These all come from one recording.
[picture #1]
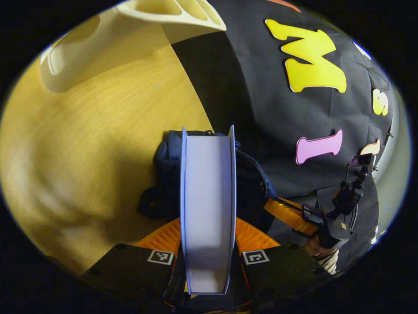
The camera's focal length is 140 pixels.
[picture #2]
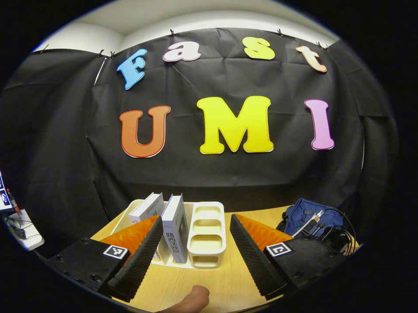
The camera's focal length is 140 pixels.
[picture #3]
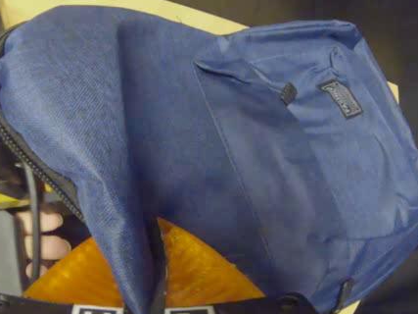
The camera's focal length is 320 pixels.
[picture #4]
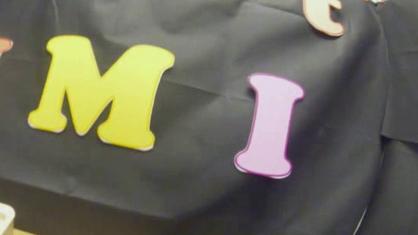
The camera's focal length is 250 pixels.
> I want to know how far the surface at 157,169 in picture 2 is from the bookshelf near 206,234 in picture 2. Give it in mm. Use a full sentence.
The actual distance between the surface at 157,169 in picture 2 and the bookshelf near 206,234 in picture 2 is close to 418 millimetres.
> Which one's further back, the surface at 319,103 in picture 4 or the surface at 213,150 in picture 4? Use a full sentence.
Depth comparison of the surface at 319,103 in picture 4 and the surface at 213,150 in picture 4: the farther is the surface at 319,103 in picture 4.
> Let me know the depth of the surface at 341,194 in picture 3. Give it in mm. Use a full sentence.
The distance from the camera to the surface at 341,194 in picture 3 comes out to 259 millimetres.
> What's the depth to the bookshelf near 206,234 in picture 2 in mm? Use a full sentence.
The camera sees the bookshelf near 206,234 in picture 2 at a depth of 293 millimetres.
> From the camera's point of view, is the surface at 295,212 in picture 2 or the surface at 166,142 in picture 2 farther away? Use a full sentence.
Ranking the surface at 166,142 in picture 2 and the surface at 295,212 in picture 2 by depth, the farther comes out as the surface at 166,142 in picture 2.
